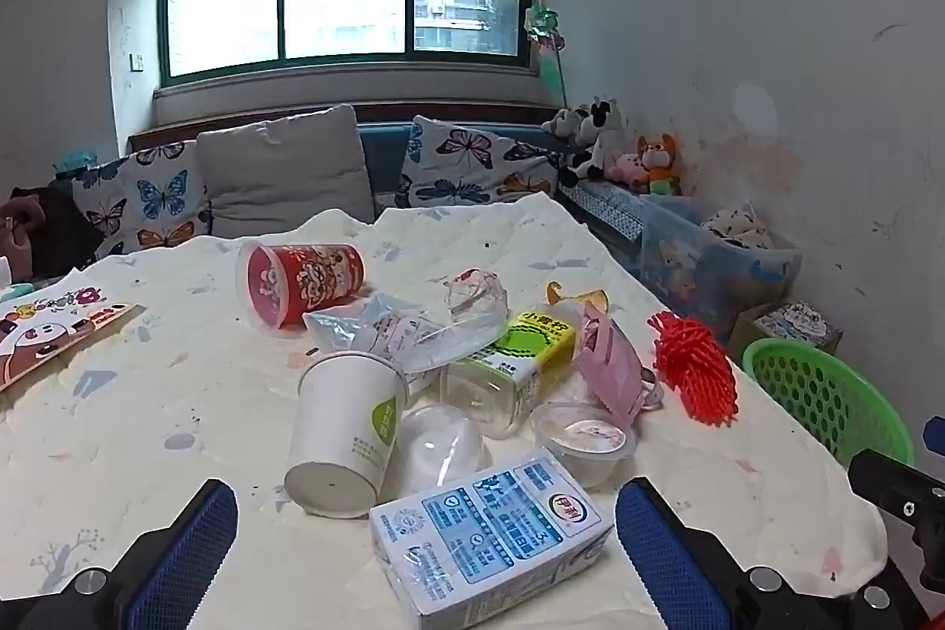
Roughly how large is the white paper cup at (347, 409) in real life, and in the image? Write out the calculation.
Actual span ≈ 10.3 cm
Edge pixels: (318, 514), (364, 352)
Apparent span = √((364 − 318)² + (514 − 352)²) = 168 px
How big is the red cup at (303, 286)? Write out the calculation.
Actual span ≈ 12.1 cm
Edge pixels: (243, 285), (359, 288)
Apparent span = √((359 − 243)² + (288 − 285)²) = 116 px
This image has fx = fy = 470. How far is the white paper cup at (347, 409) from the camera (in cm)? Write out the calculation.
Distance from the camera = focal length × actual span / apparent span = 470 × 10.3 / 168 = 28.8 cm
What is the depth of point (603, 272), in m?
0.57
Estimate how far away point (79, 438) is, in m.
0.30
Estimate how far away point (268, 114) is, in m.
1.89
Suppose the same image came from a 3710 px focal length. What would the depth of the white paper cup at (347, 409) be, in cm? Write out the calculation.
Distance from the camera = focal length × actual span / apparent span = 3710 × 10.3 / 168 = 227.5 cm
